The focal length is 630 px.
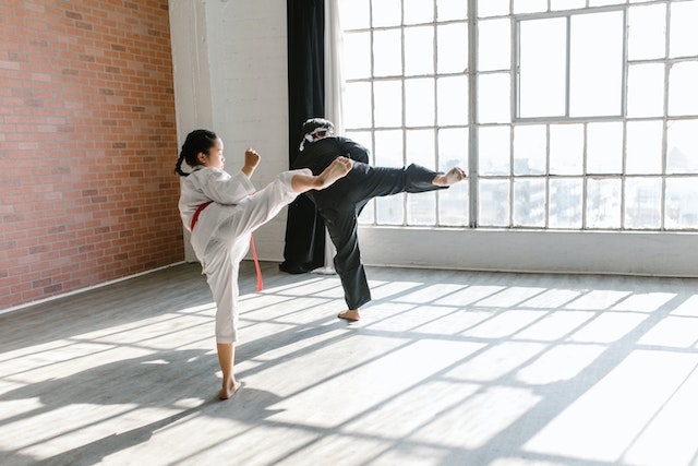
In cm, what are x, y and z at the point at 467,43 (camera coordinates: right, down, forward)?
(109, -175, 585)

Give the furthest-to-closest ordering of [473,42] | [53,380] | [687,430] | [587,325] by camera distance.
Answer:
[473,42]
[587,325]
[53,380]
[687,430]

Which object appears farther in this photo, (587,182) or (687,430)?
(587,182)

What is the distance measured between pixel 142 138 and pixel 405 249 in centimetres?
280

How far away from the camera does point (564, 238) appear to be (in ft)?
18.5

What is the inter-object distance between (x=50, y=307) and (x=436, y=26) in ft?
13.7

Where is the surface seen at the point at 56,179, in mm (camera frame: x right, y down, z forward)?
(-2446, -446, 5293)

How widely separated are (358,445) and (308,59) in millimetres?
4394

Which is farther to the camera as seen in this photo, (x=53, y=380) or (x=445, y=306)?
(x=445, y=306)

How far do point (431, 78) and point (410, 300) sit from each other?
7.57ft

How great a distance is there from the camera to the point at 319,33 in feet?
20.0

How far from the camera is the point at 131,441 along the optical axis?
2691 millimetres

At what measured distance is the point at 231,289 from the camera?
307 cm

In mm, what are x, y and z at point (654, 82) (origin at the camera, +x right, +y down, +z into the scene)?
(2589, -1274, 5363)

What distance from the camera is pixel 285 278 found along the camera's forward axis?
19.3 ft

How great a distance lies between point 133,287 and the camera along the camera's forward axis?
5.70m

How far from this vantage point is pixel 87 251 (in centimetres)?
563

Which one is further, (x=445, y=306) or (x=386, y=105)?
(x=386, y=105)

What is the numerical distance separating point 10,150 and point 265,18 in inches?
110

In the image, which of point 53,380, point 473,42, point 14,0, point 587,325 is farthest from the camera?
point 473,42

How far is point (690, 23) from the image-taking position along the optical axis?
206 inches

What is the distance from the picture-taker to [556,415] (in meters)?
2.77

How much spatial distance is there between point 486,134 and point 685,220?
1.85 meters
